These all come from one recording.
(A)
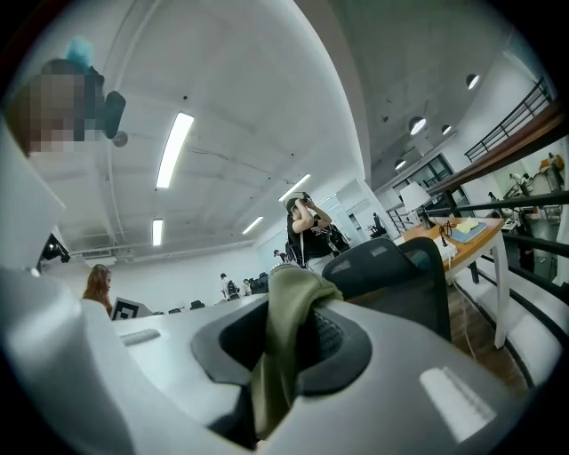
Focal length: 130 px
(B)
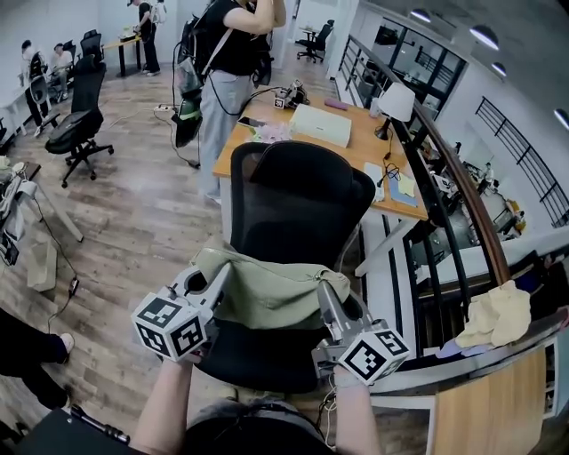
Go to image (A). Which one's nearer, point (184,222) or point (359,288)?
point (359,288)
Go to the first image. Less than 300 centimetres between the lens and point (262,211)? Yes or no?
no
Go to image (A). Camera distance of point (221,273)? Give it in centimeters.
482 centimetres
